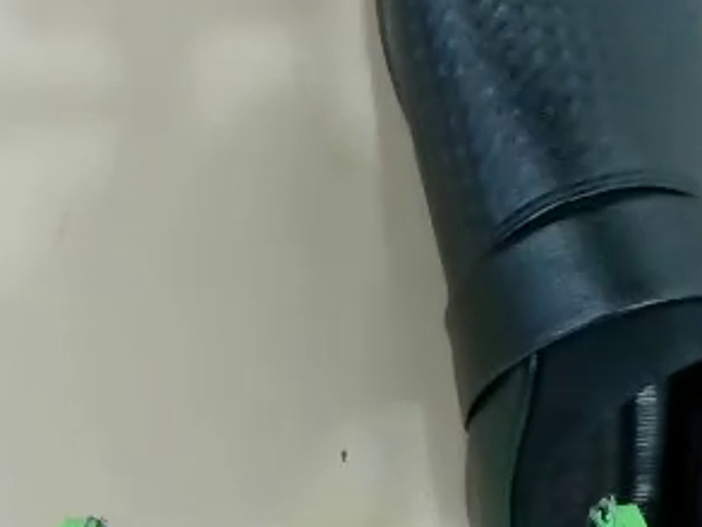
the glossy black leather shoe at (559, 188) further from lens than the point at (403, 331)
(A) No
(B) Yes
(A) No
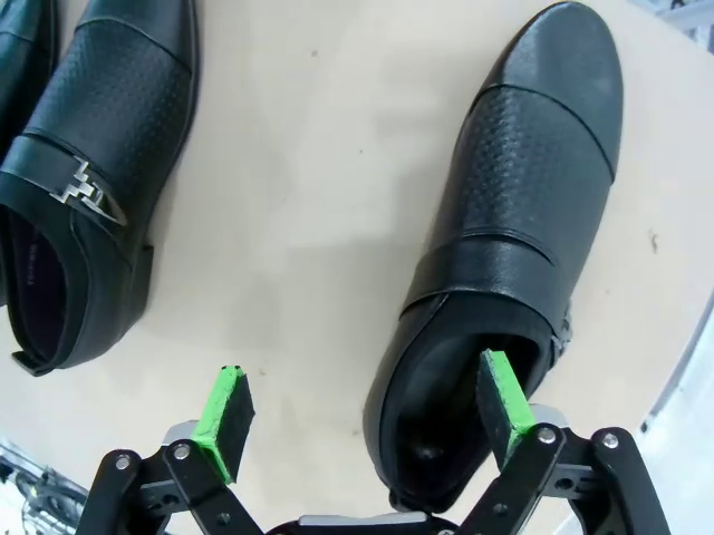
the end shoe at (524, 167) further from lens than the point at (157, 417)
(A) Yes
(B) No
(B) No
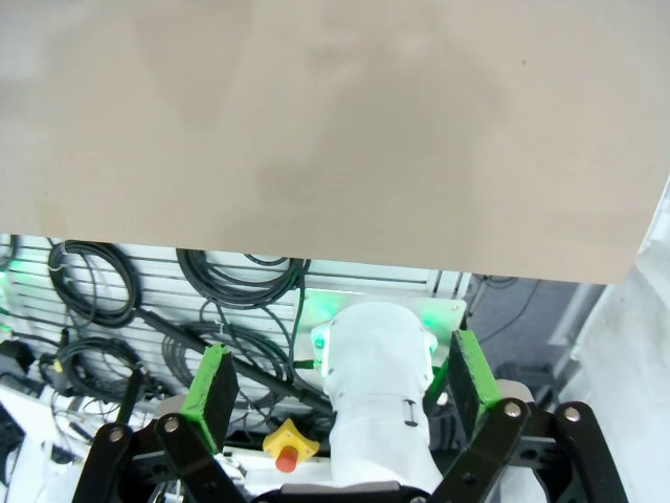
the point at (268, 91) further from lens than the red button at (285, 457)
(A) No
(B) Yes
(A) No
